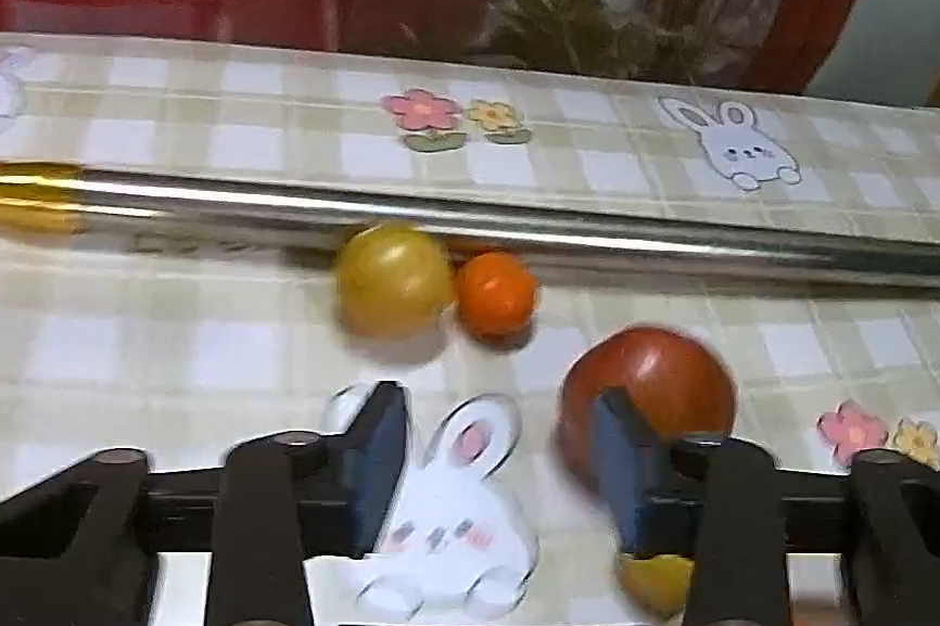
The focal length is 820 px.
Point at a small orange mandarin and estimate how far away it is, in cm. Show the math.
Pixel: (496, 292)
Edges: (497, 251), (497, 348)
Size in the image = 348 - 251 = 97 px
True size ≈ 4.3 cm
Depth = focal length · true size / size in the image = 820 · 4.3 / 97 = 36.4 cm
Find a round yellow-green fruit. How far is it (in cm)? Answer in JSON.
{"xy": [393, 280], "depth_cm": 31.0}
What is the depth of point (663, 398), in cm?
27.8
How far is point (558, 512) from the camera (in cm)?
29.4
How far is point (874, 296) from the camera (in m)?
0.43
